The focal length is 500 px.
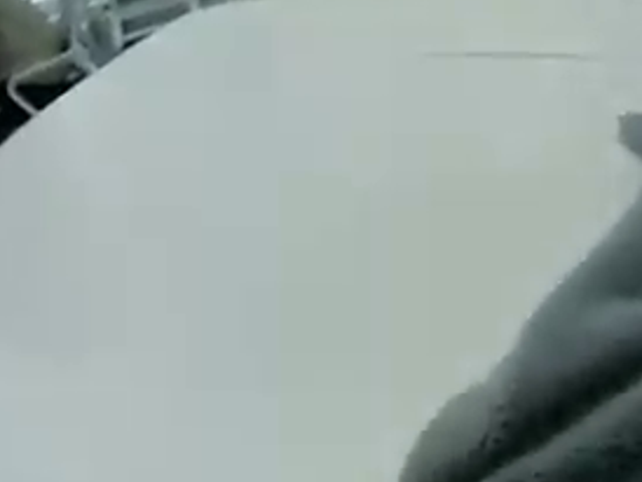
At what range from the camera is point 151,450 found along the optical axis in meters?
0.147

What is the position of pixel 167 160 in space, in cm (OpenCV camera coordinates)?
(-10.6, -5.7, 32.9)

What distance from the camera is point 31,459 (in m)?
0.150

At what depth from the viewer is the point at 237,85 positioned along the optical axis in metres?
0.440

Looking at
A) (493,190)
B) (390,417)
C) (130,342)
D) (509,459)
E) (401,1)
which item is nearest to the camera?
(509,459)

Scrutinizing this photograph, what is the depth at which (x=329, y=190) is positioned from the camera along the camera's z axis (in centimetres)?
25.6

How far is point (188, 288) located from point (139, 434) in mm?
73

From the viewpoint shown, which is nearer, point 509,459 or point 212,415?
point 509,459

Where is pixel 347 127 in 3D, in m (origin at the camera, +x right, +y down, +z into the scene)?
(0.016, -0.074, 0.319)

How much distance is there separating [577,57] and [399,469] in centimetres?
43.2

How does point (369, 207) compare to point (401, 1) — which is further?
point (401, 1)

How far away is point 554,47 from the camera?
1.430 feet

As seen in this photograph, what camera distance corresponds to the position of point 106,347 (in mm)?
190

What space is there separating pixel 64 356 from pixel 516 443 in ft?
0.591

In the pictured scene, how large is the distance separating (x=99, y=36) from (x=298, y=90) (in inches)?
89.63

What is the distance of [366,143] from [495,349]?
17.2 cm

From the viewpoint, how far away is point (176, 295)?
20.8cm

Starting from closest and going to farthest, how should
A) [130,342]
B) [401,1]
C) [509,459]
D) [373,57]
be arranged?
[509,459]
[130,342]
[373,57]
[401,1]

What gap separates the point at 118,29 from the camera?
2147 millimetres

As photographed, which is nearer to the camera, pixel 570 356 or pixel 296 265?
pixel 570 356

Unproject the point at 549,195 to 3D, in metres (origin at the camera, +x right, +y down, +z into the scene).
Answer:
(0.110, -0.024, 0.223)

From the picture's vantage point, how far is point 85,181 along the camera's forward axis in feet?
1.098

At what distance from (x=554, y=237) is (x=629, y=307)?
0.066 meters
